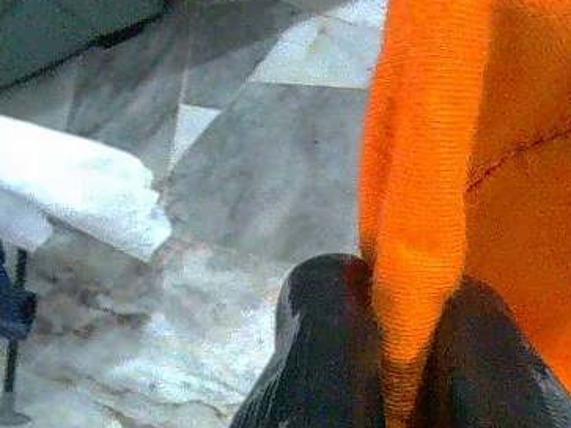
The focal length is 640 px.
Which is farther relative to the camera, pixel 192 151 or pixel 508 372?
pixel 192 151

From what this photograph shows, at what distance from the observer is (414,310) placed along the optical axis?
0.232 feet

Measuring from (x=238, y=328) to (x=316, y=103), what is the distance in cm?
37.1

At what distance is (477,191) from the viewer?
9.6 cm

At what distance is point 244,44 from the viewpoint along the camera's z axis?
1.130 metres

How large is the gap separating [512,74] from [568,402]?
0.043m

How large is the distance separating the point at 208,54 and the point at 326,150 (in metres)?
0.337

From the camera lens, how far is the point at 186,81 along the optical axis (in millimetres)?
1172

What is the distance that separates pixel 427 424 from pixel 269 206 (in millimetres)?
917

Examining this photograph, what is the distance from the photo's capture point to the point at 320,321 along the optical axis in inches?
2.67

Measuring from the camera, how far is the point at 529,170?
9.9 cm

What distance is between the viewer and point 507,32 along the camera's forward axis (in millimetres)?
76

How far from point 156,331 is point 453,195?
990mm

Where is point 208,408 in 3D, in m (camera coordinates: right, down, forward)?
(-0.112, 0.285, 0.924)

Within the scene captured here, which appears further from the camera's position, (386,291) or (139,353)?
(139,353)

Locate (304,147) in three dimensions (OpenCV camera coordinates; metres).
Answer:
(0.031, -0.103, 0.993)

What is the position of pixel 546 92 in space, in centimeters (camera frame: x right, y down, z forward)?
(3.7, -1.7, 8.8)

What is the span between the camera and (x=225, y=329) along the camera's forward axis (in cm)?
95.4

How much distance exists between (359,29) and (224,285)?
459mm

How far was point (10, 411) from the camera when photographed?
108.2 centimetres
